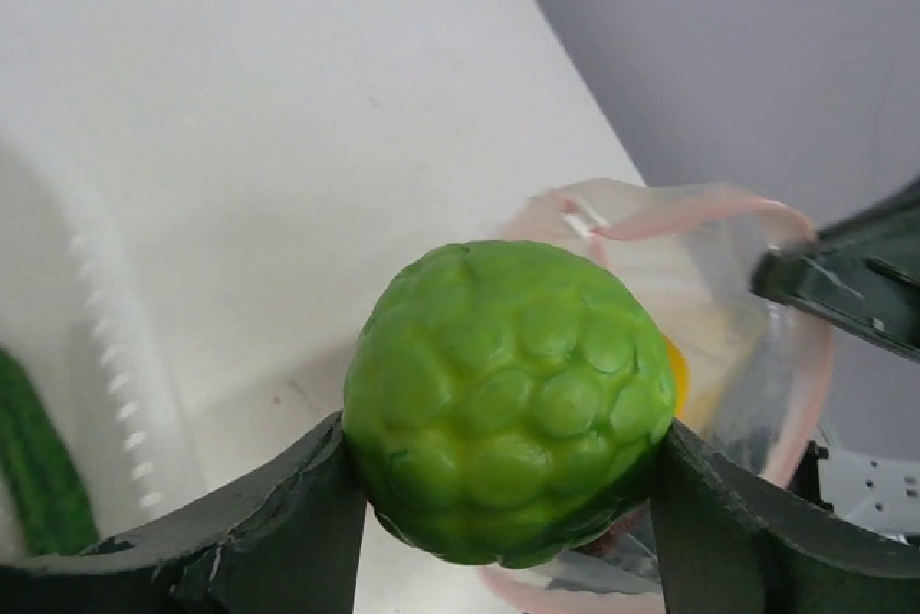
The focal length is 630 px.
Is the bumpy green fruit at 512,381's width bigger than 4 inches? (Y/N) N
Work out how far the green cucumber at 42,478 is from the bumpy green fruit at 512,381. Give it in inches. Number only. 11.9
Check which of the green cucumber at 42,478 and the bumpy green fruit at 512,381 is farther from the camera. green cucumber
